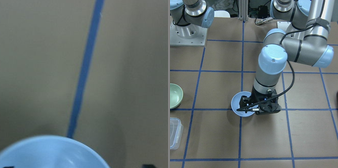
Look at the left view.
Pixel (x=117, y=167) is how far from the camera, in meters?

0.289 meters

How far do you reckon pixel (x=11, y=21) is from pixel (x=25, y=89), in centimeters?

7.6 centimeters

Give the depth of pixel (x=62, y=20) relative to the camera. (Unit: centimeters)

26.6 centimeters

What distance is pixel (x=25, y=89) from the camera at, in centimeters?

25.9 centimeters

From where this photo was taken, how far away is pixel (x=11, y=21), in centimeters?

25.3 centimeters

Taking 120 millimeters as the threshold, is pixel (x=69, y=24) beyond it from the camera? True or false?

true

